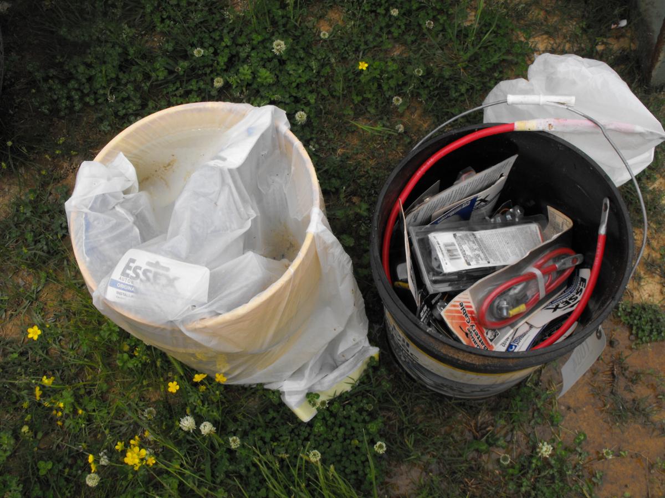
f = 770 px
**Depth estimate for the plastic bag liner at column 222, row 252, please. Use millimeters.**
Approx. 889 mm

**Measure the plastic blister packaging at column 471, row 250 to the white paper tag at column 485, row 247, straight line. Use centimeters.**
Approx. 2.2 cm

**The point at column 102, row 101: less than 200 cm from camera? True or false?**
True

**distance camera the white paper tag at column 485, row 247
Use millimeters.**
Approx. 941 mm

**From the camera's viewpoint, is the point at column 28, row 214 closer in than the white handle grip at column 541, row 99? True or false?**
False

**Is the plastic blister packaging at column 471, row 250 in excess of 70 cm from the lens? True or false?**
True

